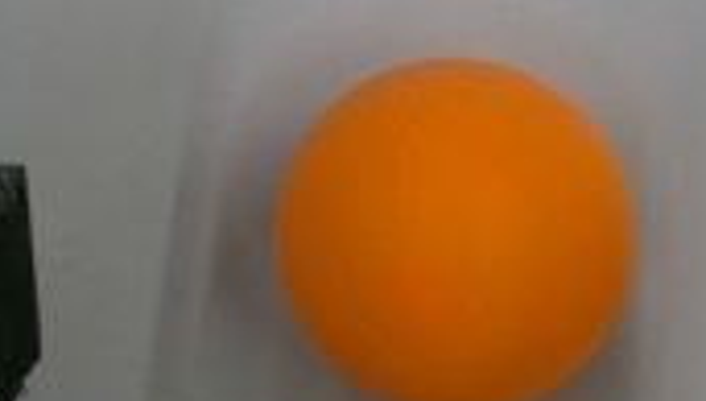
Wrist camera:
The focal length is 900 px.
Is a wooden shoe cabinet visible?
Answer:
No.
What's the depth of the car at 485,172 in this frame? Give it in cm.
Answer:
Not in this picture.
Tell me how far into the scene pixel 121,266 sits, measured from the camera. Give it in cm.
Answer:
13.3 centimeters.
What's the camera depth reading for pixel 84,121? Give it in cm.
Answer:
13.3 centimeters.
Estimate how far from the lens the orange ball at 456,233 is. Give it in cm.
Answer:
9.1 centimeters.
